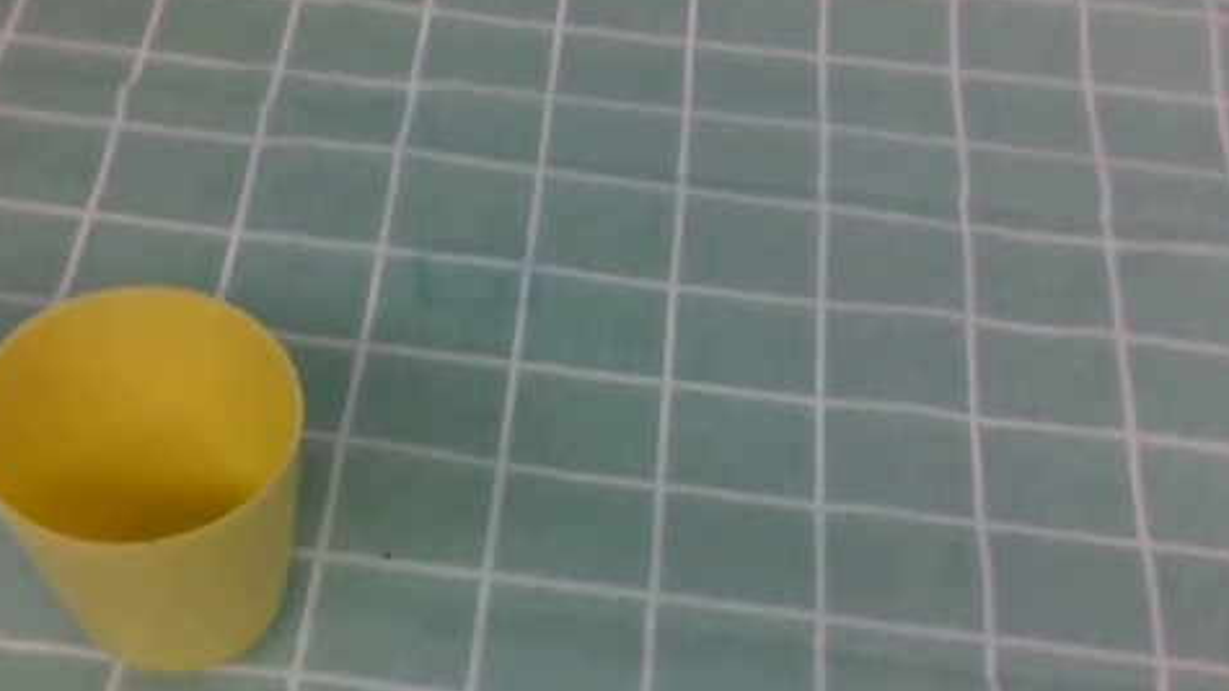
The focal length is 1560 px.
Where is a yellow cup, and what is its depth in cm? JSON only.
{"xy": [133, 423], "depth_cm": 42.1}
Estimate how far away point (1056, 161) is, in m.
0.565
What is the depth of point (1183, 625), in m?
0.465
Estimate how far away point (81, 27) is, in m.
0.568
